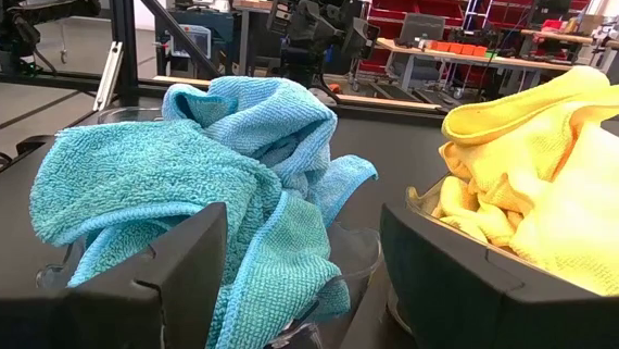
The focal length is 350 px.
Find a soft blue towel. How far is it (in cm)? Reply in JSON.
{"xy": [263, 115], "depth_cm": 21.9}
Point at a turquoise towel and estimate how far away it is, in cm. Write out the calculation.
Location: (130, 175)
Edges: (43, 164), (348, 299)
Apparent size = √((348 − 43)² + (299 − 164)²) = 334 px
Real size ≈ 19.4 cm
Depth = focal length × real size ÷ apparent size = 350 × 19.4 ÷ 334 = 20.3 cm
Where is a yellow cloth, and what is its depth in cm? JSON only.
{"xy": [530, 152], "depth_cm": 26.6}
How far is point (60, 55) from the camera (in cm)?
352.6
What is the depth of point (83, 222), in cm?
19.2
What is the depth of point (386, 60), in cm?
355.9
